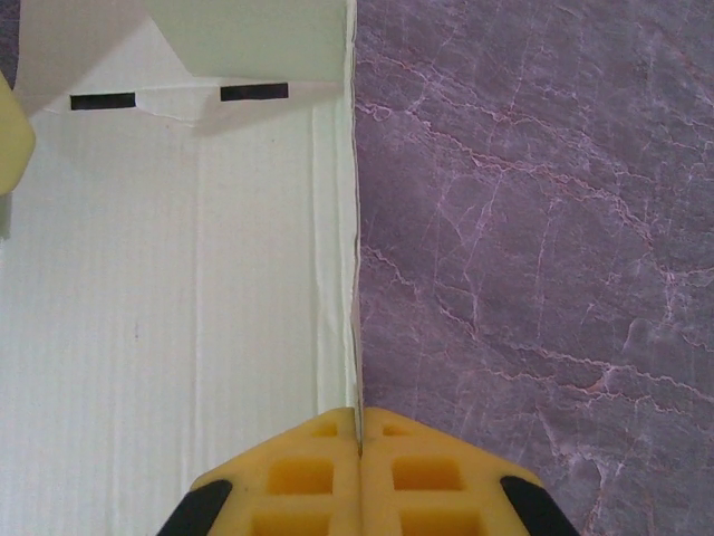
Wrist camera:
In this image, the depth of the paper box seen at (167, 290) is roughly 0.123 m.
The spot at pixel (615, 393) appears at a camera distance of 0.151 m.
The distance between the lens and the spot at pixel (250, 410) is 0.122 m.
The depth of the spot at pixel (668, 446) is 0.152 m.
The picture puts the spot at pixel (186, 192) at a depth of 0.128 m.
